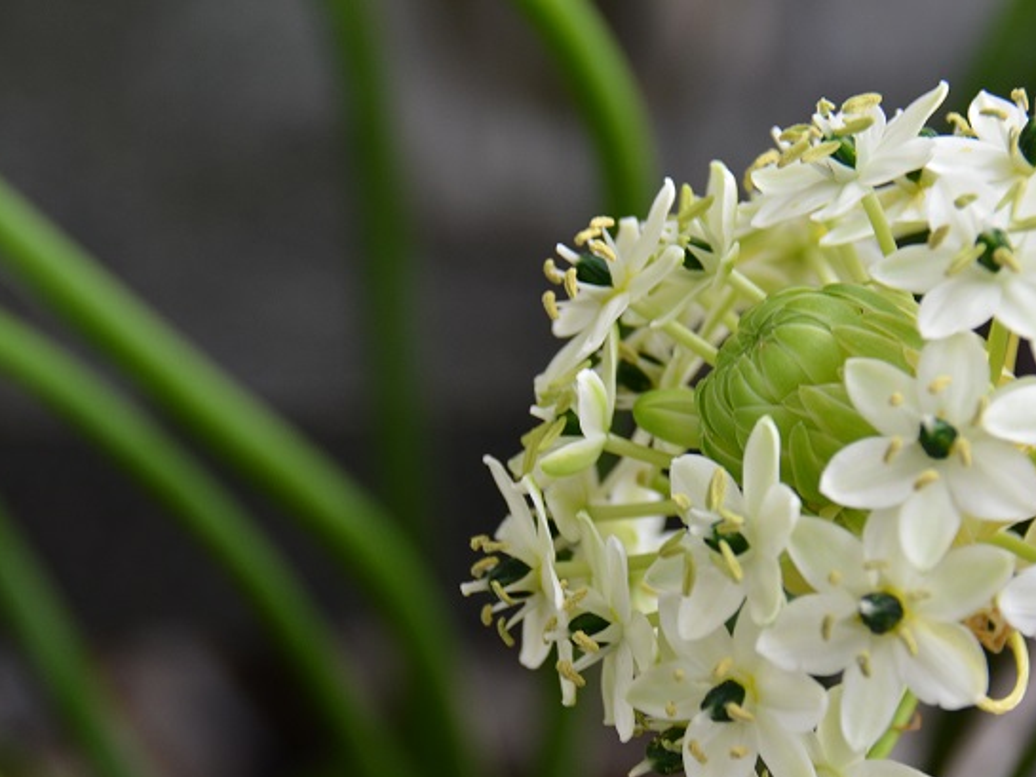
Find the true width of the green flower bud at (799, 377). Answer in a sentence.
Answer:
The green flower bud at (799, 377) is roughly 0.028 m across.
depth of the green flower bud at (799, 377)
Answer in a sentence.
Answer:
The camera is separated from the green flower bud at (799, 377) by 0.264 m.
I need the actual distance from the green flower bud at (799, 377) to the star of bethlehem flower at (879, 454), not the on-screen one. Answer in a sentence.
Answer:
A string stretched from the green flower bud at (799, 377) to the star of bethlehem flower at (879, 454) would measure 0.020 m.
